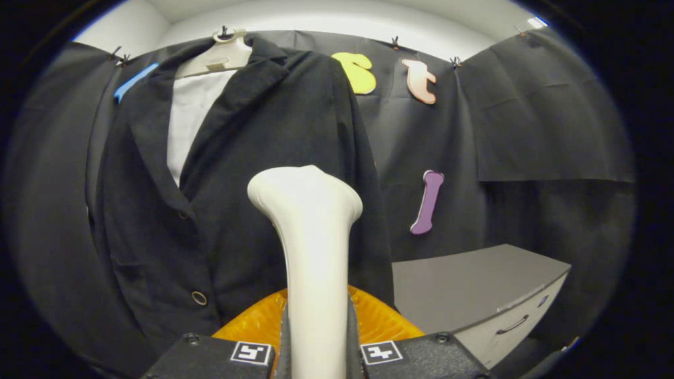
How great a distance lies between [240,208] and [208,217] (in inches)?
1.55

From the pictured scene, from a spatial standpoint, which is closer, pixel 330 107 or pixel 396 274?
pixel 330 107

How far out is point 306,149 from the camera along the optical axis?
0.800ft

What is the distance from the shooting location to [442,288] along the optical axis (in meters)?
0.335

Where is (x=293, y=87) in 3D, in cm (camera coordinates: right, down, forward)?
(-5.5, -15.7, 25.0)

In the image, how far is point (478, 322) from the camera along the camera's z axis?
205mm

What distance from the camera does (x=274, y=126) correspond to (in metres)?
0.236

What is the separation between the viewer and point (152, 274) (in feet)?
0.558

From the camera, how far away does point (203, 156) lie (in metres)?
0.208

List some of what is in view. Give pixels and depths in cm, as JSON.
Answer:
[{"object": "dark jacket", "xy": [223, 195], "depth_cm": 21.0}, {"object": "pale mannequin form", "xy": [219, 56], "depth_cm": 24.2}, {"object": "grey drawer cabinet", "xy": [482, 292], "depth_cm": 28.5}]

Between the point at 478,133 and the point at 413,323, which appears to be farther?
the point at 478,133

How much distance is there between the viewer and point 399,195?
78.1 cm

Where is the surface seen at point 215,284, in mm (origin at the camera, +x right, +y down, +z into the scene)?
(-136, 121, 190)

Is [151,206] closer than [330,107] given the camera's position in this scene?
Yes

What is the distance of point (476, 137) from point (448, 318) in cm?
92.3

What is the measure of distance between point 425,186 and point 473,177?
0.280 m

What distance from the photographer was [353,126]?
0.287 metres

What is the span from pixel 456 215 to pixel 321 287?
0.938 metres
